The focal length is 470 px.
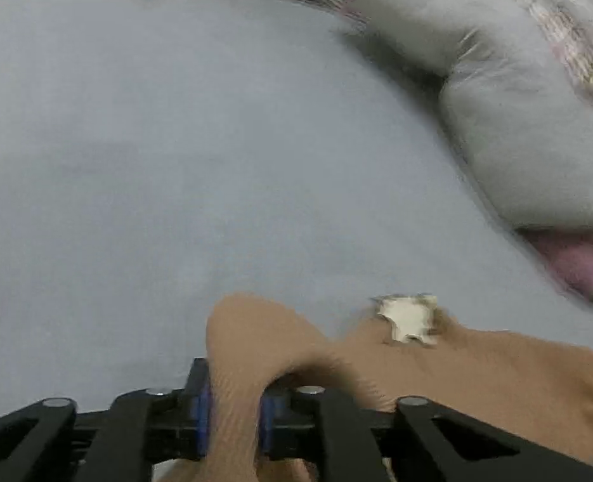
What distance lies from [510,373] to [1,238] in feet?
1.51

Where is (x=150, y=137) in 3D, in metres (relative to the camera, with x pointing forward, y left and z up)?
(0.498, 0.160, 0.117)

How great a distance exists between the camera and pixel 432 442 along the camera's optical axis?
7.9 centimetres

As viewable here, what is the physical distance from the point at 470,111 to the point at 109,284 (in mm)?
595

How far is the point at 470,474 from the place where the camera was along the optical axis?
6.7 cm

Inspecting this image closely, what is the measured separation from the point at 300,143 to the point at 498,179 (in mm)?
292

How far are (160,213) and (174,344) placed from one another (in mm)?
140

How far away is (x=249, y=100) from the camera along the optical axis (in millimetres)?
645

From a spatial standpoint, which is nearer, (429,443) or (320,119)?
(429,443)

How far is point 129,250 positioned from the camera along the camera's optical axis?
369 millimetres

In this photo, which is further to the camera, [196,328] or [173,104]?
[173,104]

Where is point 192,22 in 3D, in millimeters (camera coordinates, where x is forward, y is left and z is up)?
(831, 192, 427)

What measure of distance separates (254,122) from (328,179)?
0.422ft

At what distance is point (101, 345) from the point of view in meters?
0.30

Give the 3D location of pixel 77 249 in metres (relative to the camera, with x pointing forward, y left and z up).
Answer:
(0.349, 0.175, -0.006)

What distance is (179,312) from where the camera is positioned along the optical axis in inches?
13.54

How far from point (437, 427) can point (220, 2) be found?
1111 millimetres

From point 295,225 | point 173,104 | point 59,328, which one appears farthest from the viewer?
point 173,104

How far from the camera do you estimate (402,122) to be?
0.80m

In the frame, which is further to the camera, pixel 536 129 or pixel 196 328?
pixel 536 129

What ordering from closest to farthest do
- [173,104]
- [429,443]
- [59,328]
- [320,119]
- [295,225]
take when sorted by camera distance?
[429,443], [59,328], [295,225], [173,104], [320,119]

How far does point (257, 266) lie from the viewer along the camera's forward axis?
41.0 centimetres

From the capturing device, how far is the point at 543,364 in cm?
40.8
